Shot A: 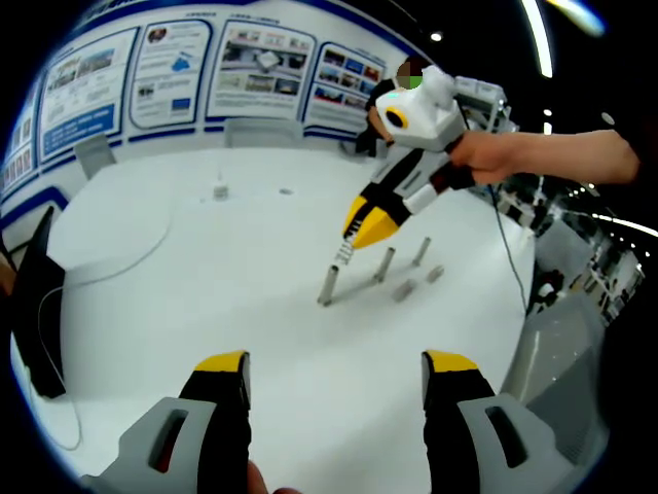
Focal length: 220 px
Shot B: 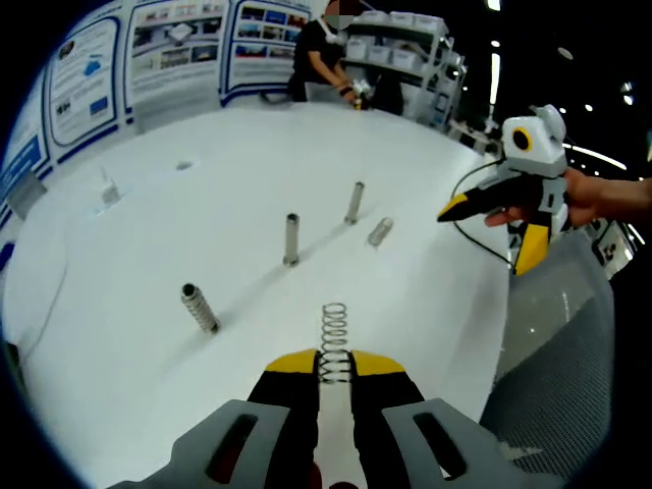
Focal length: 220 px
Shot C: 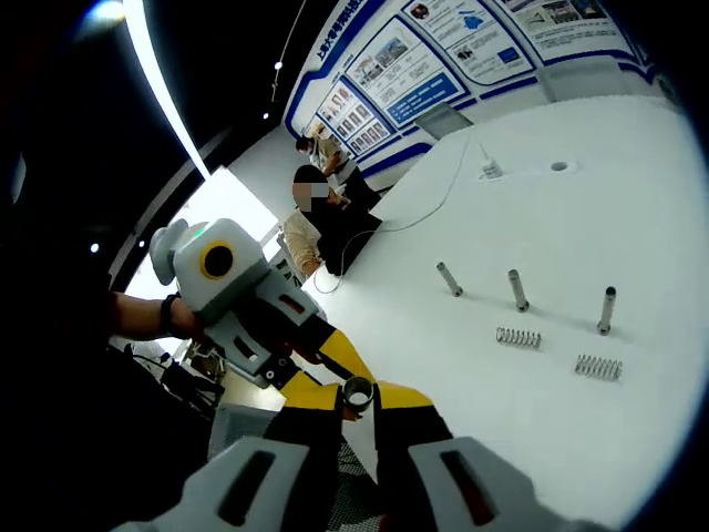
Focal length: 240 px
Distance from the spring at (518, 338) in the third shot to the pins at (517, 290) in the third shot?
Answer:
~2.0 in.
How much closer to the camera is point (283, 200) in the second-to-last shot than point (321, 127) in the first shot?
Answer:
74.7 in.
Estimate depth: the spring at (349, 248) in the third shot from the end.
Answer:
~9.2 in.
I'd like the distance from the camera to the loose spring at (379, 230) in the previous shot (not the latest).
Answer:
~10.7 in.
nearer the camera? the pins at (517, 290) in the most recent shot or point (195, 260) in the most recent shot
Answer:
Point (195, 260) in the most recent shot.
